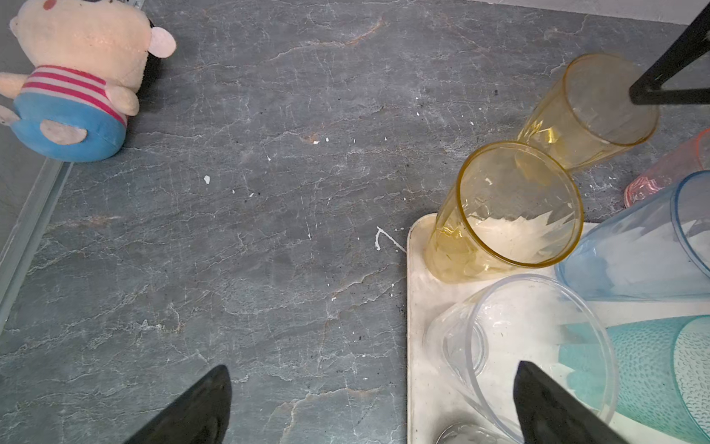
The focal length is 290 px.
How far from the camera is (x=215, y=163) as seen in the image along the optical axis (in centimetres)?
34.6

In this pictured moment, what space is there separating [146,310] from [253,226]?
12.2cm

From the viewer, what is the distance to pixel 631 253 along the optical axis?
8.25 inches

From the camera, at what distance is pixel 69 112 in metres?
0.292

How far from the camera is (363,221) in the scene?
323 mm

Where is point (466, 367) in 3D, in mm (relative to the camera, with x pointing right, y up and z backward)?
(60, -73, -149)

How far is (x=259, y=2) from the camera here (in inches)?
17.03

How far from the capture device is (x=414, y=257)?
30.6 cm

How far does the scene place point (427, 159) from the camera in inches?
13.76

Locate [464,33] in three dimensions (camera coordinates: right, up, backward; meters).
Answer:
(0.167, 0.265, -0.420)

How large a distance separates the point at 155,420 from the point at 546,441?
0.332 ft

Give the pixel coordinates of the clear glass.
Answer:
[519,345]

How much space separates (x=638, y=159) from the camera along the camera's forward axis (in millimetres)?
355

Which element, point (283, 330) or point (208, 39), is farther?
point (208, 39)

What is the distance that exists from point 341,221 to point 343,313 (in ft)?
0.303

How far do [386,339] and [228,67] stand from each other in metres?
0.377

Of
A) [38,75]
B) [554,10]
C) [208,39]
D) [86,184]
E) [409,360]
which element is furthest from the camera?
[554,10]

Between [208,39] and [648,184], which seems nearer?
[648,184]
